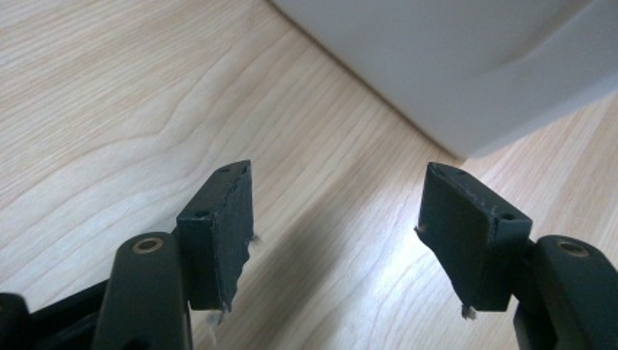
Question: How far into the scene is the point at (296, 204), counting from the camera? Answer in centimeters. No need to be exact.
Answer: 14 centimeters

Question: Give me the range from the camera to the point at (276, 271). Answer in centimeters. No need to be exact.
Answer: 13 centimeters

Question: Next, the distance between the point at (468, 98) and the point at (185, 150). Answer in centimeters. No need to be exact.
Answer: 12 centimeters

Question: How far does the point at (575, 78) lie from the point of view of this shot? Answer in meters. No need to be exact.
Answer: 0.10 meters

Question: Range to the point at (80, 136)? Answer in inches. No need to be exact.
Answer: 5 inches

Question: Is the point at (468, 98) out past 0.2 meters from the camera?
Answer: No

